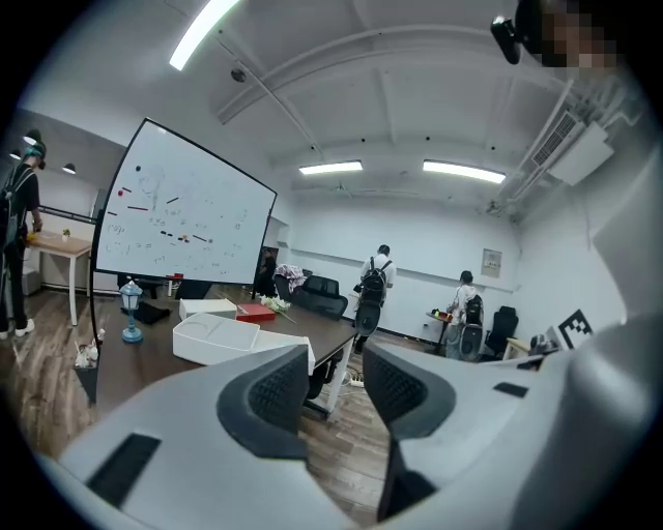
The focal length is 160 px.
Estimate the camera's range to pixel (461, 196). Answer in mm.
2570 mm.

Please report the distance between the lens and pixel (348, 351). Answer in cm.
100.0 cm.

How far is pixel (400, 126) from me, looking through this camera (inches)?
71.9 in.

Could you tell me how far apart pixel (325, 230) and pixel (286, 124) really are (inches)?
97.3 in.

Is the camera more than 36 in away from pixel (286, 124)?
Yes.

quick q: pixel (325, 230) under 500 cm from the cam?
Yes.

